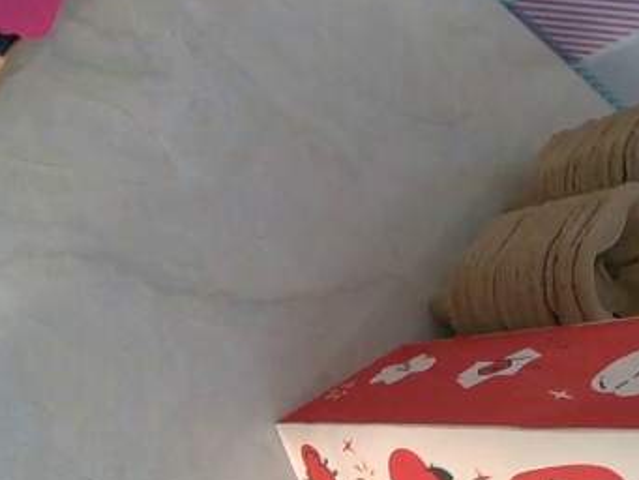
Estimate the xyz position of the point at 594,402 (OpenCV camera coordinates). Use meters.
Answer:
(0.104, 0.061, 0.278)

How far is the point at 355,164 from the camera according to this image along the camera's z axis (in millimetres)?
489

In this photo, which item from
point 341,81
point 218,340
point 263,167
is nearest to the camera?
point 218,340

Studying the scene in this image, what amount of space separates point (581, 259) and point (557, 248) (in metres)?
0.019

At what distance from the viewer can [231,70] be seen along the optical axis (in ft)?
1.473

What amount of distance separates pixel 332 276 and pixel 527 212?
0.416 feet

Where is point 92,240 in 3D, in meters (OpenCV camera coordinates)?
(-0.118, 0.001, 0.379)

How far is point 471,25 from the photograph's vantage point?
0.585 m

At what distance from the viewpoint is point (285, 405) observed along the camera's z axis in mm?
424

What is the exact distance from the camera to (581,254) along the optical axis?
38.4 centimetres

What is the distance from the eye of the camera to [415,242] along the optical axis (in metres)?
0.506

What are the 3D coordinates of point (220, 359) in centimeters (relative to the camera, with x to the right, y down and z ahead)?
(-5.5, 6.6, 40.7)

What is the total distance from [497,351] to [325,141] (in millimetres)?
184

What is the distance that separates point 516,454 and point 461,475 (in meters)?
0.035

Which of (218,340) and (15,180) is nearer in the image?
(15,180)

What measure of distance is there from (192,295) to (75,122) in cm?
11.1

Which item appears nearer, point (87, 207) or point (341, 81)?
point (87, 207)

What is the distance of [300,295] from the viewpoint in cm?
44.5

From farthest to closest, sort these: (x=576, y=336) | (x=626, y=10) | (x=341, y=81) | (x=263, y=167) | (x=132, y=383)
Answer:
1. (x=626, y=10)
2. (x=341, y=81)
3. (x=263, y=167)
4. (x=132, y=383)
5. (x=576, y=336)

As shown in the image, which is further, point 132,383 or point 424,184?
point 424,184

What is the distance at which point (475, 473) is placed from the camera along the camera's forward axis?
300mm

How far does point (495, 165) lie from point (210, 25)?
24.5cm

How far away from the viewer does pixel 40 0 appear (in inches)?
12.74
